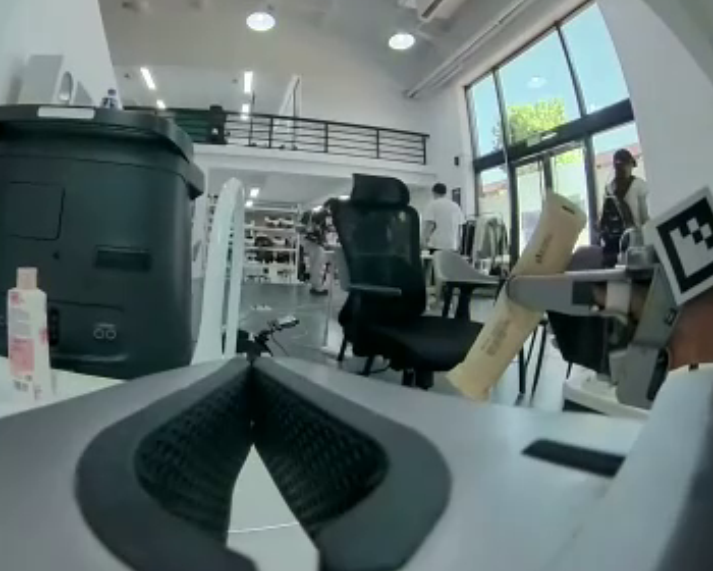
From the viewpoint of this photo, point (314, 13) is 4.6 m away.
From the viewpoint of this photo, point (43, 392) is 0.3 m away.
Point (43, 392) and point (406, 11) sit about 7.0 m from each other.
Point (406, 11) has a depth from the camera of 4.7 m.
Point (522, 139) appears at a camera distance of 5.2 m.
